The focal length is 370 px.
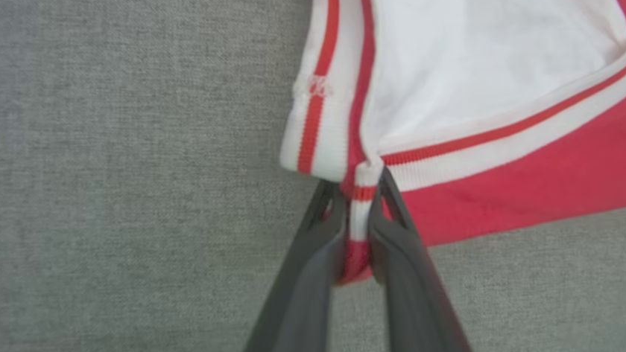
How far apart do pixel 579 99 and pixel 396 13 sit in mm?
88

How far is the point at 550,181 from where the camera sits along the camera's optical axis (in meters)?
0.15

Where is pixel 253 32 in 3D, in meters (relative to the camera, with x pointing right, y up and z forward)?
(-0.022, 0.053, 0.131)

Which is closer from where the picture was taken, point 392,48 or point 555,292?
point 392,48

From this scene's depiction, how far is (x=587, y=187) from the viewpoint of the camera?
15.0cm

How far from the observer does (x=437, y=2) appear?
0.13m

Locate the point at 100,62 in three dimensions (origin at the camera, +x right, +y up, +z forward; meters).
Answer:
(-0.072, 0.039, 0.126)

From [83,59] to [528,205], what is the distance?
0.18 metres

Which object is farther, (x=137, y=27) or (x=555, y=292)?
(x=555, y=292)

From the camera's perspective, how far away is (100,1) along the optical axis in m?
0.13

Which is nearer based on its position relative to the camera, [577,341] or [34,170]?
[34,170]

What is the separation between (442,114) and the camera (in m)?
0.13

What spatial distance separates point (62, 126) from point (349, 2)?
0.349ft

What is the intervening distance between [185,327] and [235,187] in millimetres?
52

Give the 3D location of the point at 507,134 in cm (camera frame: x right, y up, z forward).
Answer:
(7.6, 1.6, 13.6)

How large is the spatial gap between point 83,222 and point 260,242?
0.193 feet

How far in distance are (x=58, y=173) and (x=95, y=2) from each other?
0.196ft

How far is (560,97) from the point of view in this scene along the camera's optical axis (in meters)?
0.14

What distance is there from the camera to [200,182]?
0.13m

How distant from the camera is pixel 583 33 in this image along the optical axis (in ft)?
0.46

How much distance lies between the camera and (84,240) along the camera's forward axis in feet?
0.42
